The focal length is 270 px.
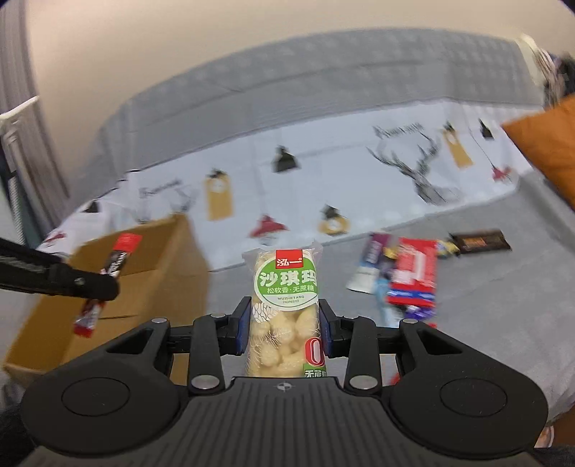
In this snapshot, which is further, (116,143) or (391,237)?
(116,143)

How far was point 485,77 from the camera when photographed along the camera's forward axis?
54.3 cm

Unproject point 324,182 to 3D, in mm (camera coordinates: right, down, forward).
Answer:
(82, -128, 571)

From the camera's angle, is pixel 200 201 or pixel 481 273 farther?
pixel 200 201

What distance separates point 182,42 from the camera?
638mm

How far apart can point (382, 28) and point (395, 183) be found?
1.559 feet

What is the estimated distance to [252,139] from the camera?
60.8 centimetres

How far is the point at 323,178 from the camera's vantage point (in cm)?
57.4

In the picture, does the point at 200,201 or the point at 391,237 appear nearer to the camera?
the point at 391,237

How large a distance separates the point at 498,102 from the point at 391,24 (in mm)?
419

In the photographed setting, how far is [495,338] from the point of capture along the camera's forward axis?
9.54 inches

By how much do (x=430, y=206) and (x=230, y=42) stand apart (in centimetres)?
72.8

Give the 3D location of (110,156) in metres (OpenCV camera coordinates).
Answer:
(-0.523, -0.255, 0.647)

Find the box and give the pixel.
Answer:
(151,273)

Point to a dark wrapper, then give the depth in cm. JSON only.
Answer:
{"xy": [480, 243], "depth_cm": 37.0}

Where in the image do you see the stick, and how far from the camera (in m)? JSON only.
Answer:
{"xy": [119, 255], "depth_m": 0.197}

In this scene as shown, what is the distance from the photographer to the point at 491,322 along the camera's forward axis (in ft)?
0.87

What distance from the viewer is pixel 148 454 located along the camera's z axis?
32mm

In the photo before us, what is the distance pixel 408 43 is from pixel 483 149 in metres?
0.36

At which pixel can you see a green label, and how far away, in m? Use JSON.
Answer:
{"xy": [286, 305], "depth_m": 0.130}

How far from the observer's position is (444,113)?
563 mm
